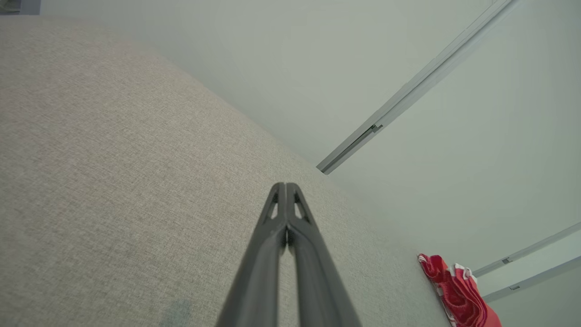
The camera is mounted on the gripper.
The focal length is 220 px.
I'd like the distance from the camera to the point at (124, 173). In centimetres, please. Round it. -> 19 centimetres.
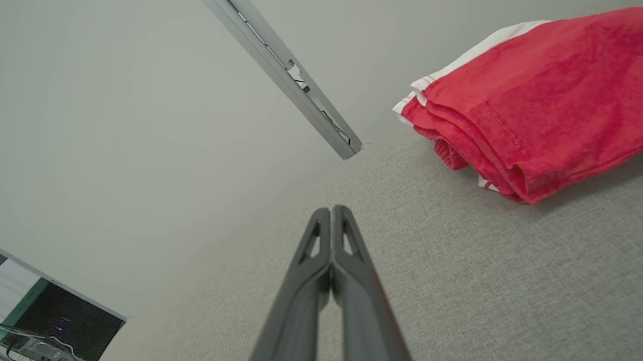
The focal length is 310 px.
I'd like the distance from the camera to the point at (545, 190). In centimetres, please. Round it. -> 19 centimetres.
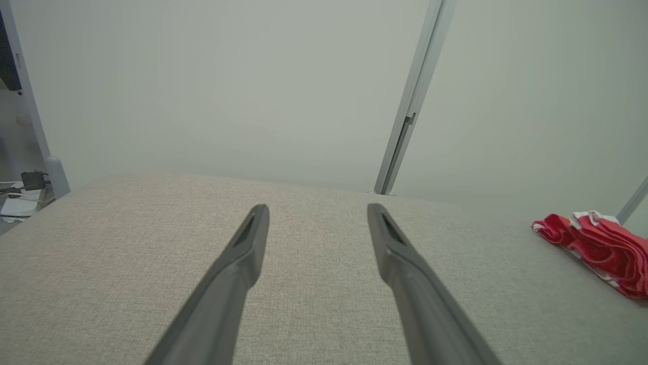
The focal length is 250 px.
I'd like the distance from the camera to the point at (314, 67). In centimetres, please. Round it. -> 62 centimetres.
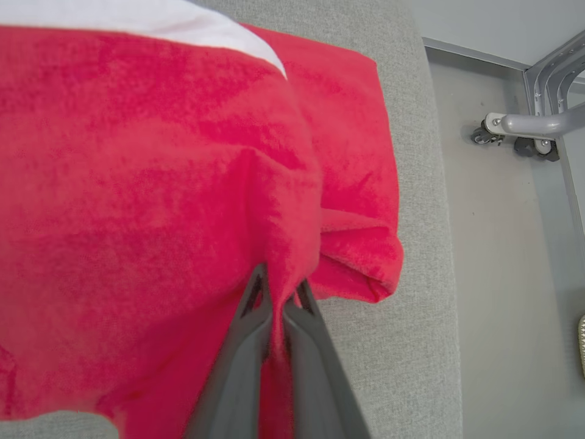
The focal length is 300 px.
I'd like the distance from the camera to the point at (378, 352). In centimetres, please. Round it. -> 21 centimetres.
